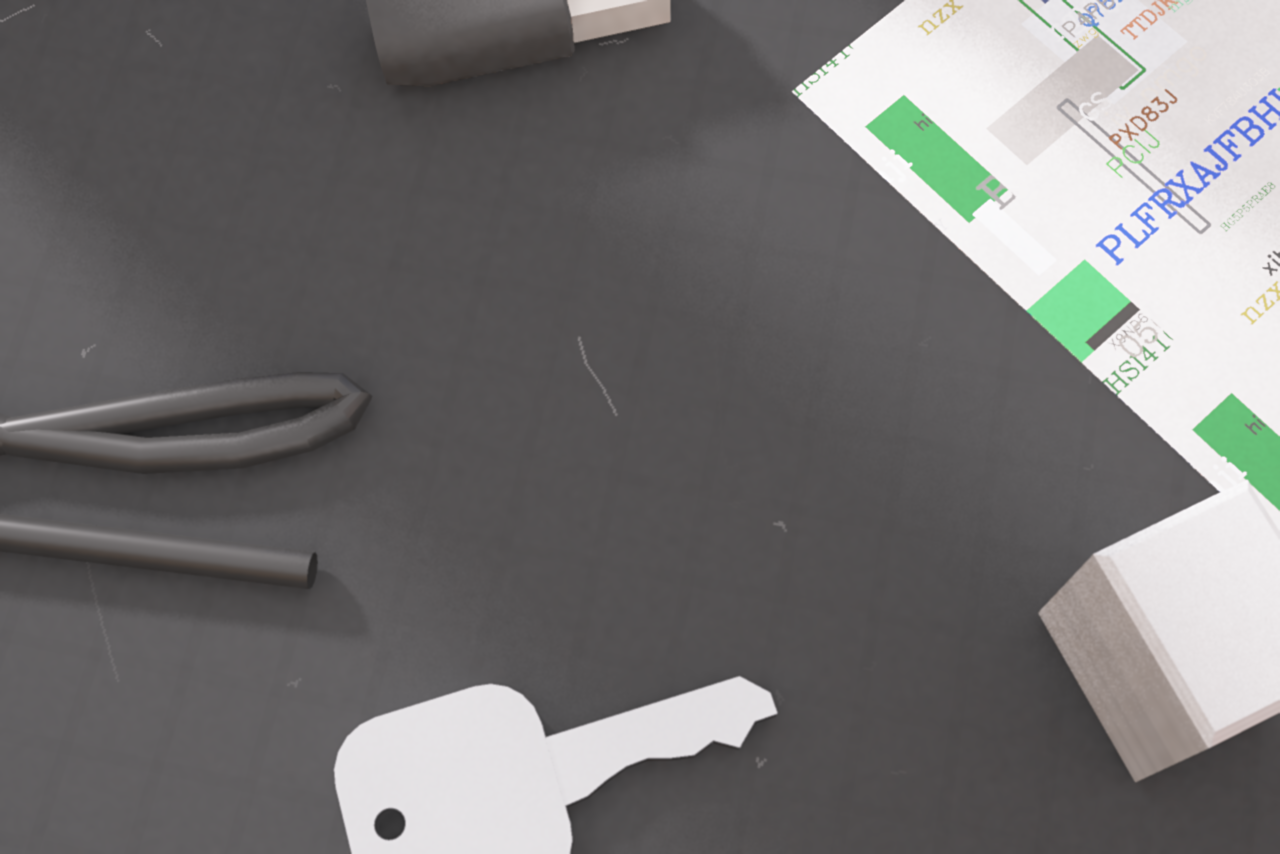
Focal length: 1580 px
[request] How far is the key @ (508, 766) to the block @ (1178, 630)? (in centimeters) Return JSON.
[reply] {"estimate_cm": 8.1}
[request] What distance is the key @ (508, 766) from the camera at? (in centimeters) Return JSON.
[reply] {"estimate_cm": 19.7}
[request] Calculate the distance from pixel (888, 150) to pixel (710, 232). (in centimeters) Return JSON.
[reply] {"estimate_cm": 2.9}
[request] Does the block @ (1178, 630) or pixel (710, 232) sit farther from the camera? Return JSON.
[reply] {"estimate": "pixel (710, 232)"}
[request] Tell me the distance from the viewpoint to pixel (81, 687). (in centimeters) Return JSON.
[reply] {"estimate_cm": 20.5}
